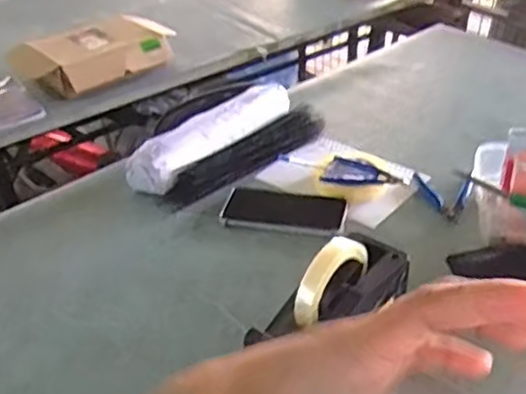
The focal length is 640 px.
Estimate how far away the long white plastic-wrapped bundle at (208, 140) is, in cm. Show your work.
Opposite edges: (128, 185), (280, 85)
Actual span parallel to the image plane ≈ 28.0 cm
Span in the image = sqrt((280 - 128)^2 + (185 - 85)^2) = 182 px
Depth = focal length * actual span / span in the image = 640 * 28.0 / 182 = 98.5 cm
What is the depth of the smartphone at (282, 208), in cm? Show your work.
Opposite edges: (224, 205), (346, 217)
Actual span parallel to the image plane ≈ 16.8 cm
Span in the image = sqrt((346 - 224)^2 + (217 - 205)^2) = 123 px
Depth = focal length * actual span / span in the image = 640 * 16.8 / 123 = 87.4 cm
